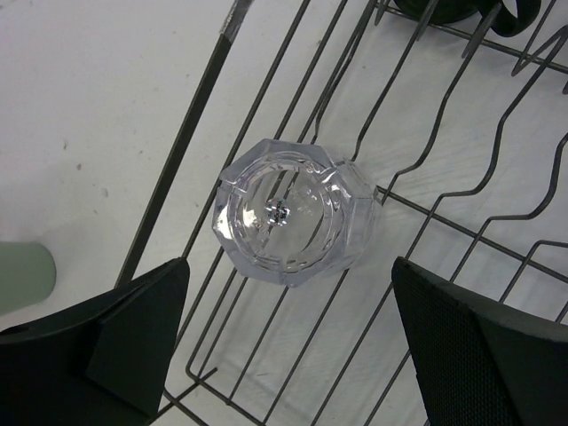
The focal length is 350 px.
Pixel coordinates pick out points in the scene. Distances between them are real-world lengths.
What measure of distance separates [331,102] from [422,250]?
0.127 meters

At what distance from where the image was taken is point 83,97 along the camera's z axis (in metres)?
0.326

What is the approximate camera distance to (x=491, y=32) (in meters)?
0.230

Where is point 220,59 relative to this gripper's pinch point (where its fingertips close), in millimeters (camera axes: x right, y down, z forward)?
(-32, -93, 15)

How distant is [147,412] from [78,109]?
31.5cm

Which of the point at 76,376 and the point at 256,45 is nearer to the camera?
the point at 76,376

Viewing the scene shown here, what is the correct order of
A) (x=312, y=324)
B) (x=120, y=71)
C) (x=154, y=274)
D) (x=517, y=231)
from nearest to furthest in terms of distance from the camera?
(x=154, y=274) < (x=517, y=231) < (x=312, y=324) < (x=120, y=71)

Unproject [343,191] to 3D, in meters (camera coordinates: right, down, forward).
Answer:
(0.022, -0.011, 0.143)

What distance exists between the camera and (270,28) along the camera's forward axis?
0.276 meters

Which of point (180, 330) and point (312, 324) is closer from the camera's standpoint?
point (312, 324)

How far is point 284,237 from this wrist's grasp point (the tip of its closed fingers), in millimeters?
10

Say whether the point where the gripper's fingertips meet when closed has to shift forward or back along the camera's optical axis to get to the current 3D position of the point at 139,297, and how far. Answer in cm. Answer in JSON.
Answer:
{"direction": "back", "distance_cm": 4.5}

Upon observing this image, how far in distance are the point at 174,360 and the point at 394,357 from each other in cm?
18.3

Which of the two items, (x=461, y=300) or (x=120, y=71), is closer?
(x=461, y=300)

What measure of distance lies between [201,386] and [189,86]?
0.832 feet

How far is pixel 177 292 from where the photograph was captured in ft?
0.452

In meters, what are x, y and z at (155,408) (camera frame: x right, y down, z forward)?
(-0.045, 0.063, 0.115)

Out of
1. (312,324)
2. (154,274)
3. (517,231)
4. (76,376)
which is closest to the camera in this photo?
(76,376)

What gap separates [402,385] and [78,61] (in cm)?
39.7

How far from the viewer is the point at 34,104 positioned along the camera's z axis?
0.343 meters

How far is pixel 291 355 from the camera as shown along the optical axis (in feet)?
0.881

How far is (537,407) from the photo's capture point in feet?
0.207

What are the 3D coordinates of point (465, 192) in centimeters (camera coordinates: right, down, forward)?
(11.8, -1.8, 23.4)

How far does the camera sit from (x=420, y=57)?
9.56 inches

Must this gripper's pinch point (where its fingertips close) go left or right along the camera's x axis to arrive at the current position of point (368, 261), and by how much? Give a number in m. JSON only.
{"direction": "right", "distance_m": 0.057}

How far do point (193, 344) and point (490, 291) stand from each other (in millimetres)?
231

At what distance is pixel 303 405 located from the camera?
0.874ft
